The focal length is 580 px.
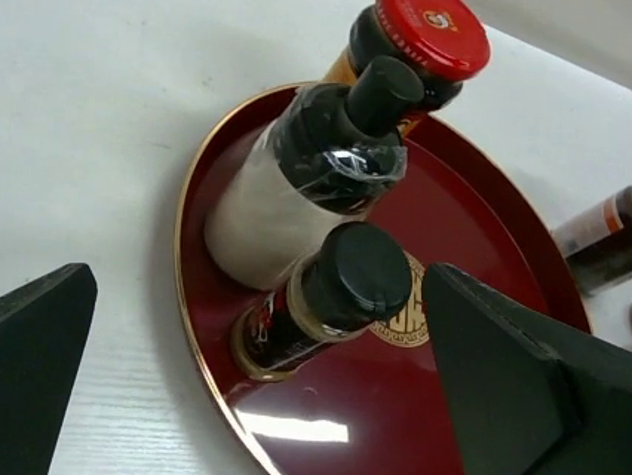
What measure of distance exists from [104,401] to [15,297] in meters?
0.163

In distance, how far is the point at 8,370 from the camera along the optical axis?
0.101m

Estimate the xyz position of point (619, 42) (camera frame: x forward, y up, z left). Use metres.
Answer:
(0.710, 0.236, -0.365)

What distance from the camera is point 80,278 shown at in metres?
0.139

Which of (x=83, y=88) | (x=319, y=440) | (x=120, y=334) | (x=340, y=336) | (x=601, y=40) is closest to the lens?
(x=340, y=336)

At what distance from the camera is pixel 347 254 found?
0.735 ft

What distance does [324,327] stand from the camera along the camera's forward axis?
0.237 m

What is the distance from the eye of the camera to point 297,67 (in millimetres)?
436

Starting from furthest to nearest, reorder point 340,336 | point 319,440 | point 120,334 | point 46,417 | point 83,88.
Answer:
point 83,88 → point 319,440 → point 120,334 → point 340,336 → point 46,417

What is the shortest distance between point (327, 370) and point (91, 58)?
0.767ft

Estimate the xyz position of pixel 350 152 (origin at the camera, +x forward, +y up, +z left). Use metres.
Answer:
(0.239, 0.035, -0.014)

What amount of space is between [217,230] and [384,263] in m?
0.111

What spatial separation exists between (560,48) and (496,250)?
1.289 feet

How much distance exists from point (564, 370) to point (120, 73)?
0.331 metres

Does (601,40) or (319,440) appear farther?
(601,40)

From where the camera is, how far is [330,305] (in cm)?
22.5

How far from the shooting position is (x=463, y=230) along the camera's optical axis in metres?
0.436

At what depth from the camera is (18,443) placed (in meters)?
0.105

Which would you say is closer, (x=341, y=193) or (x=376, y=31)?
(x=341, y=193)

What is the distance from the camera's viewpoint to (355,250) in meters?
0.226

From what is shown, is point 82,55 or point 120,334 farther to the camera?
point 82,55

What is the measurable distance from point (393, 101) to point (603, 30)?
0.590m

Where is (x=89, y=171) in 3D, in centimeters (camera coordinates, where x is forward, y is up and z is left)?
(30.7, 3.6, 12.4)
